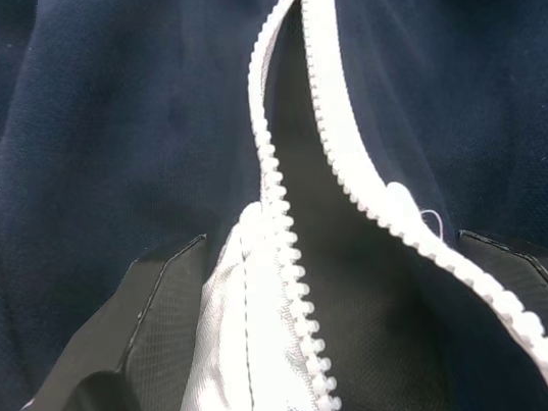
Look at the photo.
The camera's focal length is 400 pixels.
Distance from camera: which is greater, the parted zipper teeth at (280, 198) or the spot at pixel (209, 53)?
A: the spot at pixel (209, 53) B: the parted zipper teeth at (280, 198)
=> A: the spot at pixel (209, 53)
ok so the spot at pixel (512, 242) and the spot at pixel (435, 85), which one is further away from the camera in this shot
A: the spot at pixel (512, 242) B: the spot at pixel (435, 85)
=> B: the spot at pixel (435, 85)
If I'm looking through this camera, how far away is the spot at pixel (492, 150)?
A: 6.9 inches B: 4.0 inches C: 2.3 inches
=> B: 4.0 inches
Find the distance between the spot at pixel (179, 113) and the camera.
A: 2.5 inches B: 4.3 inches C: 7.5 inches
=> B: 4.3 inches
